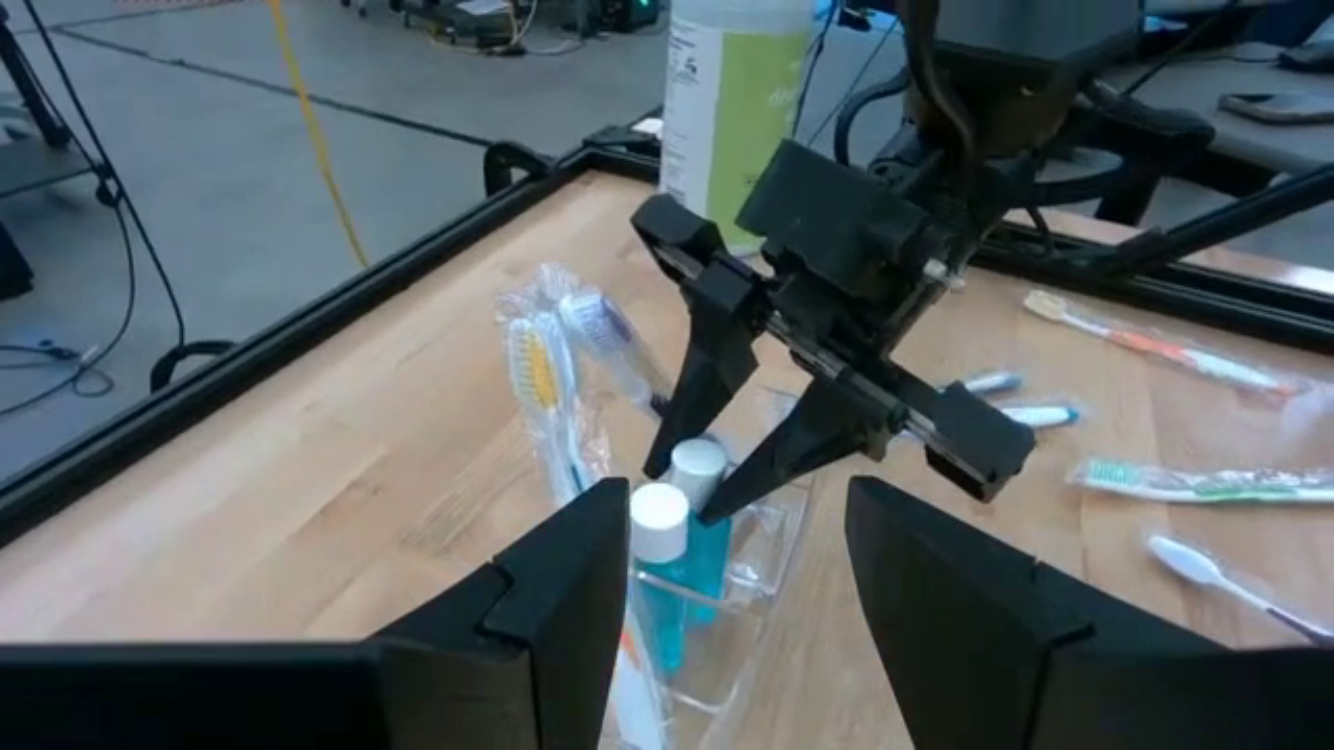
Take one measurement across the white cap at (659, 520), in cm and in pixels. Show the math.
Physical span: about 2.8 cm
Endpoints: (659, 484), (659, 561)
Span in the image = 561 - 484 = 77 px
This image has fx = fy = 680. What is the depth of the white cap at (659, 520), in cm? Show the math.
Depth = focal length * physical span / span in the image = 680 * 2.8 / 77 = 24.7 cm
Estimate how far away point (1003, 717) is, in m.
0.06
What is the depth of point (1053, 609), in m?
0.06
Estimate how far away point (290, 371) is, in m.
0.44
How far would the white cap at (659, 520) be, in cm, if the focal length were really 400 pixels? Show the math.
Depth = focal length * physical span / span in the image = 400 * 2.8 / 77 = 14.5 cm
